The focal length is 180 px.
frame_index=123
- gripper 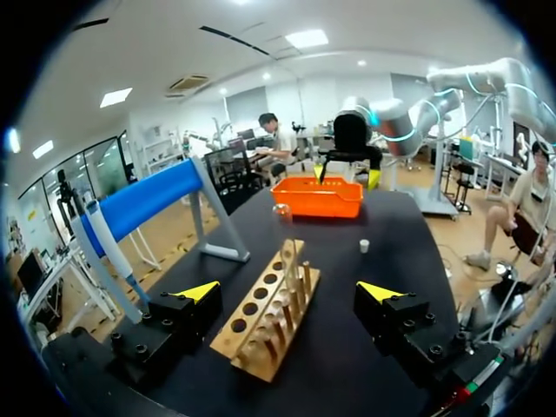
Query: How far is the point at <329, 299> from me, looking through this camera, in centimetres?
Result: About 31.3 centimeters.
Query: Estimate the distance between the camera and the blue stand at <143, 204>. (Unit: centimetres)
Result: About 24.0 centimeters.
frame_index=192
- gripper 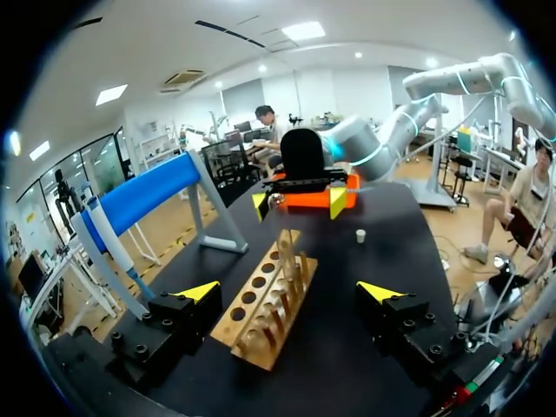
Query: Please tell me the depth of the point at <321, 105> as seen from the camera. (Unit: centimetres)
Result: About 433.8 centimeters.
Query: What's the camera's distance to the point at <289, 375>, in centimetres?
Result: About 19.3 centimeters.
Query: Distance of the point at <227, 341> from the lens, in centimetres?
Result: About 17.7 centimeters.
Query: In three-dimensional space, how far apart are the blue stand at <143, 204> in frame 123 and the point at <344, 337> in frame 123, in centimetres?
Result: About 39.3 centimeters.
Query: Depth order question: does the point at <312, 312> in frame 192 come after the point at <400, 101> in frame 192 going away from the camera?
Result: No.
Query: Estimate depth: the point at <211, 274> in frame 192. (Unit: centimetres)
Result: About 39.6 centimeters.
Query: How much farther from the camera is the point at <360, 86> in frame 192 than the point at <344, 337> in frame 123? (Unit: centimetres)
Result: 343.4 centimeters.
